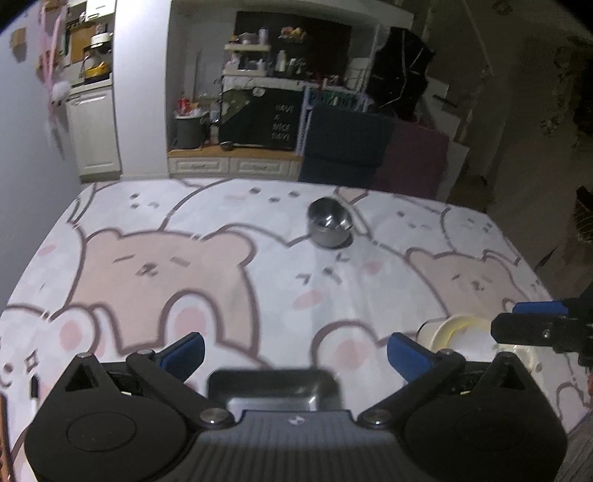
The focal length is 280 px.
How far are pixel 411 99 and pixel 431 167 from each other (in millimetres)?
599

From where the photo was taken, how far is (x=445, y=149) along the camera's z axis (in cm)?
190.3

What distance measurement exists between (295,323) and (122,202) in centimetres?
46.4

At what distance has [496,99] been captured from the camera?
1900 millimetres

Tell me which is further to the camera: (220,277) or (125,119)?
(125,119)

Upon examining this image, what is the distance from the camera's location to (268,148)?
6.768ft

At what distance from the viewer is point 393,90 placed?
164.5 centimetres

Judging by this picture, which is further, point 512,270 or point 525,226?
point 525,226

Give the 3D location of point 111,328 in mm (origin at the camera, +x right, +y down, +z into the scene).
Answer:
(-253, 78, 311)

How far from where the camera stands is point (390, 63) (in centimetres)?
149.4

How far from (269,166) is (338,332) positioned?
199.1 cm

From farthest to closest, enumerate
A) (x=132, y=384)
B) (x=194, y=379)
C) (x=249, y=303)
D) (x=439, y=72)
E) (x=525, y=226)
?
1. (x=525, y=226)
2. (x=439, y=72)
3. (x=249, y=303)
4. (x=194, y=379)
5. (x=132, y=384)

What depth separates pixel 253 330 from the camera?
0.354m

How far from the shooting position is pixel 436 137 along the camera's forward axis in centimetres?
181.2

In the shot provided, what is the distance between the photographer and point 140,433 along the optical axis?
0.047 metres

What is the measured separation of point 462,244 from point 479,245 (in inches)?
2.89

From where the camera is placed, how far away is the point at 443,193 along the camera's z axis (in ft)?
7.904

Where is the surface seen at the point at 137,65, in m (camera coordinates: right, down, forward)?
(-1.129, -1.464, 1.314)

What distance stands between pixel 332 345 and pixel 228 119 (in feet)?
6.740

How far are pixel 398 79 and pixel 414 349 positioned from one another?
7.148ft

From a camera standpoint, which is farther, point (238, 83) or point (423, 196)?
point (423, 196)

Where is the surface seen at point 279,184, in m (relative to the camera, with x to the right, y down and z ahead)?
(-0.041, -0.209, 0.641)

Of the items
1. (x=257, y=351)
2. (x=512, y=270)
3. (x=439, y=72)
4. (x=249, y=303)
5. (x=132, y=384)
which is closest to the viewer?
(x=132, y=384)
